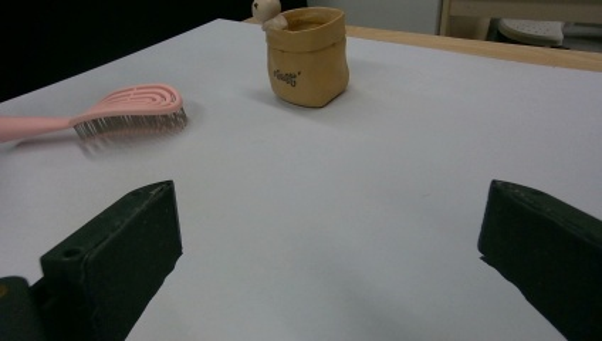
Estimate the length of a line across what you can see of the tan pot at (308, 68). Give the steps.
Physical span ≈ 7.4 cm
Edge pixels: (269, 59), (345, 54)
Span in pixels = sqrt((345 - 269)^2 + (59 - 54)^2) = 76 px
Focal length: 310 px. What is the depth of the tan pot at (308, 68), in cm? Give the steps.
Depth = focal length * physical span / span in pixels = 310 * 7.4 / 76 = 30.2 cm
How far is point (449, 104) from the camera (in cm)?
28.1
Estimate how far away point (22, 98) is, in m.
0.474
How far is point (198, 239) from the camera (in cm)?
20.7
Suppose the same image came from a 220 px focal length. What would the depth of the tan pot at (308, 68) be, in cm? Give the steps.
Depth = focal length * physical span / span in pixels = 220 * 7.4 / 76 = 21.4 cm
